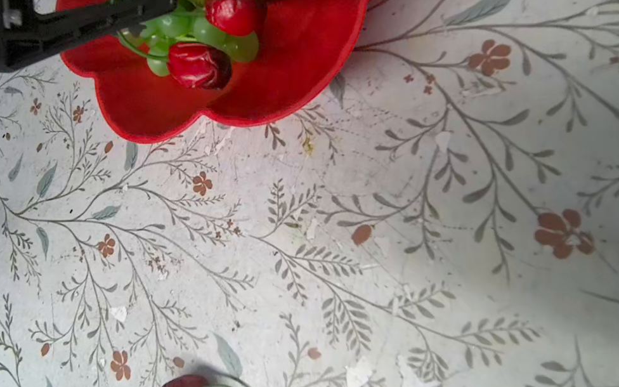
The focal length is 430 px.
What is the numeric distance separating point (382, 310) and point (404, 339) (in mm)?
15

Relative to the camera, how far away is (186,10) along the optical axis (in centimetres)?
22.2

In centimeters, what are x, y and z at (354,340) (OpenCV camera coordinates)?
(1.9, 6.5, 21.1)

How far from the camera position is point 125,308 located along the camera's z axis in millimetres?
267

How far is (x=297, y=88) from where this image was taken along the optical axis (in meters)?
0.20

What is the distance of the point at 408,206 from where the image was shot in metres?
0.21

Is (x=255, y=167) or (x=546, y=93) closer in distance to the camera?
(x=546, y=93)

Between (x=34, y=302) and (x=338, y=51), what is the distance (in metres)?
0.29

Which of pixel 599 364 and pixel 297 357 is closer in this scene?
pixel 599 364

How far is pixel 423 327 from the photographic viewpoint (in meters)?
0.20

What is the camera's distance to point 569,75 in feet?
0.62

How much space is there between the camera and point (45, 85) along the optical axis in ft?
1.07

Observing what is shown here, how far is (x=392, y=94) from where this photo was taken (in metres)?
0.22

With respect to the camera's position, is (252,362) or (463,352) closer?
(463,352)

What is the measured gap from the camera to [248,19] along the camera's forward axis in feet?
0.66

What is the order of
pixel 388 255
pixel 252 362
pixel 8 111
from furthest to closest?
pixel 8 111
pixel 252 362
pixel 388 255

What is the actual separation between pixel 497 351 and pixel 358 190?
0.282 feet

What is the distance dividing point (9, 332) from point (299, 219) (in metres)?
0.26

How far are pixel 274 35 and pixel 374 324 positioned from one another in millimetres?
156

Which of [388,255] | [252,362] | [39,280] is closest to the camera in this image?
[388,255]

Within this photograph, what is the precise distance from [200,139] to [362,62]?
107 mm

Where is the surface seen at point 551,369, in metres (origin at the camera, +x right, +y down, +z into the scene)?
(0.091, 0.063, 0.182)

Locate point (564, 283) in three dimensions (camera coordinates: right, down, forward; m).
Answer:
(0.097, 0.032, 0.184)
